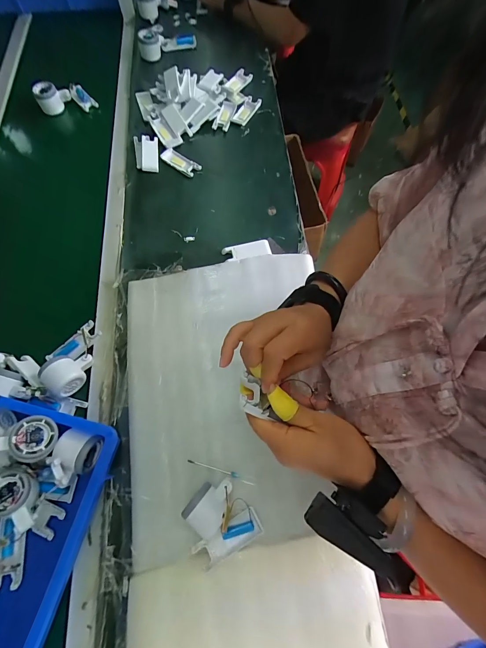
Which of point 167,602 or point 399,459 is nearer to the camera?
point 399,459

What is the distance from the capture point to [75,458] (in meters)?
0.461

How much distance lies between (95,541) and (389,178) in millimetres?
668

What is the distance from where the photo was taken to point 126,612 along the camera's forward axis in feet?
1.409

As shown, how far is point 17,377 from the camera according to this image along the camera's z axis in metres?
0.522

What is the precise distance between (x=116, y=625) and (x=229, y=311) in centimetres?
50.5

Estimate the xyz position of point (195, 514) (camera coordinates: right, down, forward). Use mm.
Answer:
(-68, 272, 432)

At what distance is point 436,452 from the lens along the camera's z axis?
214mm

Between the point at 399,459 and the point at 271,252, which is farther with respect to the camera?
the point at 271,252

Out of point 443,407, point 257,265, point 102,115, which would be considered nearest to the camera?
point 443,407

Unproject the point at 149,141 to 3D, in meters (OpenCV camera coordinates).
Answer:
(-0.227, -0.445, 0.739)

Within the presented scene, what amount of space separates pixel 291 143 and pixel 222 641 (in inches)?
47.35

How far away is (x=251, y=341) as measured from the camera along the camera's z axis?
0.292 meters

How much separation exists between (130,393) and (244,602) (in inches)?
14.07

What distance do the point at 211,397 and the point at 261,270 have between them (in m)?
0.276

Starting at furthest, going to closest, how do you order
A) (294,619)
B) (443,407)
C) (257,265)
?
(257,265) → (294,619) → (443,407)

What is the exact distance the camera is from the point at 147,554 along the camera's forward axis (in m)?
0.450

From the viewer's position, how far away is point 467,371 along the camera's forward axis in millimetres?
203

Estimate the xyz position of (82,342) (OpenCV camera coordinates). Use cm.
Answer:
(-30.2, 3.4, 56.9)

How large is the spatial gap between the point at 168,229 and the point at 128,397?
376 millimetres

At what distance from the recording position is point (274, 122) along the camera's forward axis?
30.18 inches

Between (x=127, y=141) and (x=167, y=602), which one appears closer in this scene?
(x=167, y=602)

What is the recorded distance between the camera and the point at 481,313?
0.199 metres
